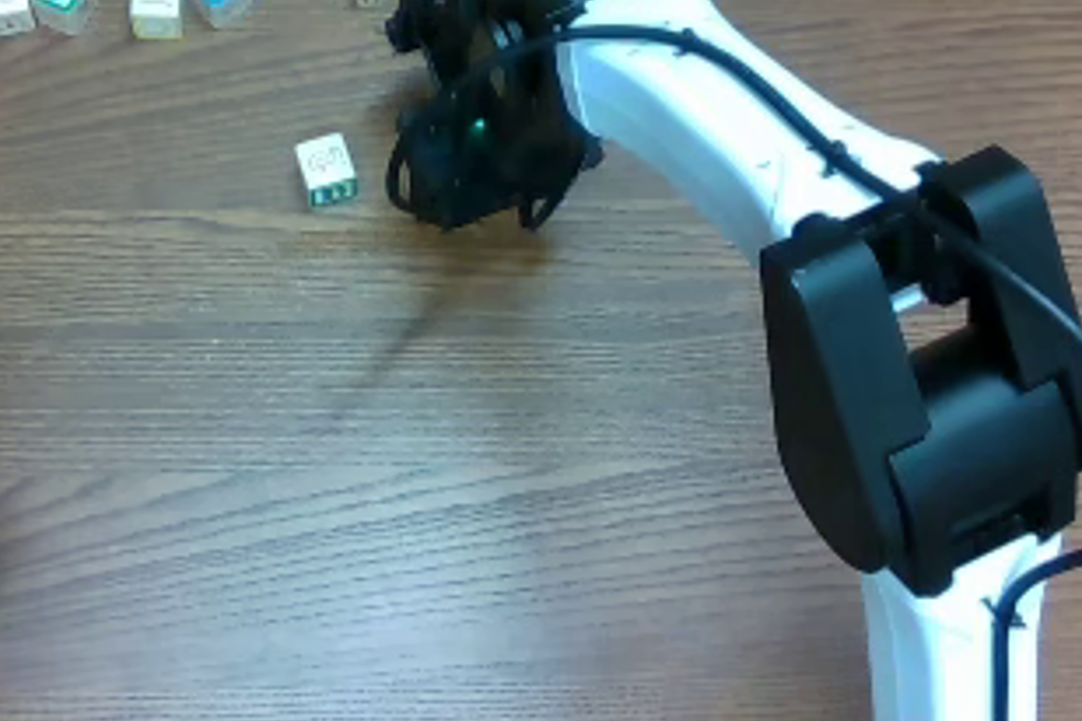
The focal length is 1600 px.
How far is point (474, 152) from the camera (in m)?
0.83
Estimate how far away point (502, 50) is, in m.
0.69
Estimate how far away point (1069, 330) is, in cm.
52.7
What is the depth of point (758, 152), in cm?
56.7
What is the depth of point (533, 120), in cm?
77.4
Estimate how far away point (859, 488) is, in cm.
52.7
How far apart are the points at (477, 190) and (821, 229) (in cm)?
33.4
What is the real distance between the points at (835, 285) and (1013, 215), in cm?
6.5
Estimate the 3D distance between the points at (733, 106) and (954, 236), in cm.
9.0
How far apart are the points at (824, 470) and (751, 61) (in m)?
0.16
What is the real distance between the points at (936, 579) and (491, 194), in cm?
35.4
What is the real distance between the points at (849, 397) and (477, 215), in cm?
35.9
